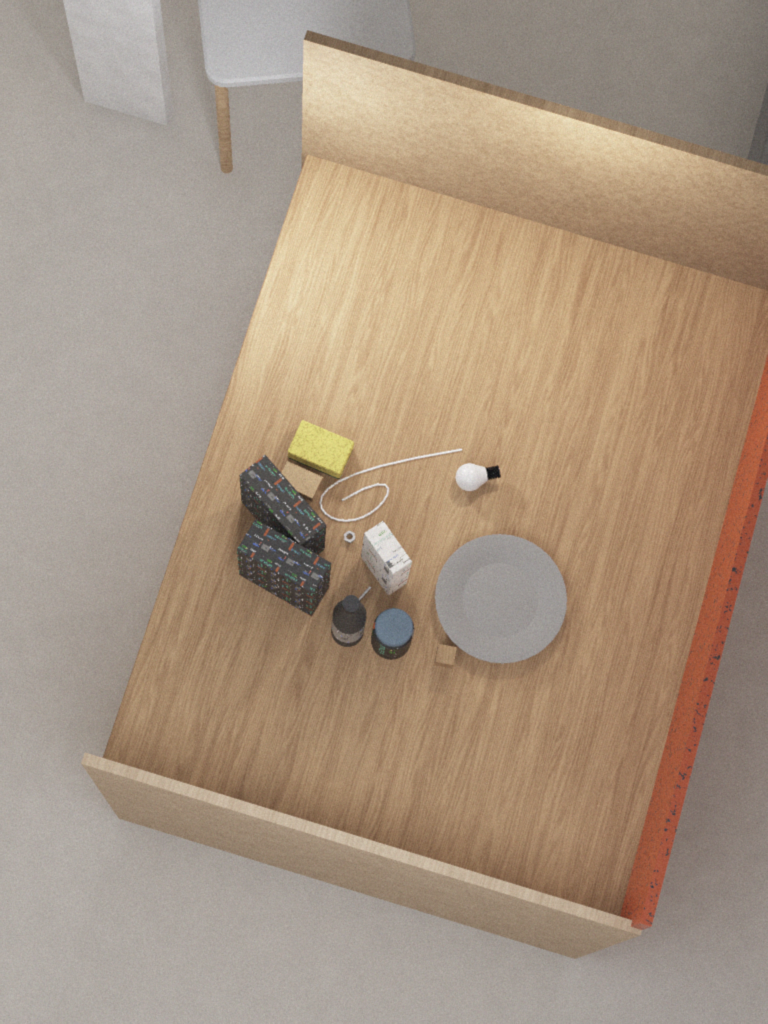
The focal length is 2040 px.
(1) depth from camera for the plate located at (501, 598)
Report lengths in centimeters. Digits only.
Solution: 375
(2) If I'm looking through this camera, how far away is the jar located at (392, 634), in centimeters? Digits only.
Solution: 360
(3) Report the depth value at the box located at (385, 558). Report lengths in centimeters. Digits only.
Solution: 358
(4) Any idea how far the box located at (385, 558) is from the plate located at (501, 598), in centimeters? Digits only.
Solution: 28
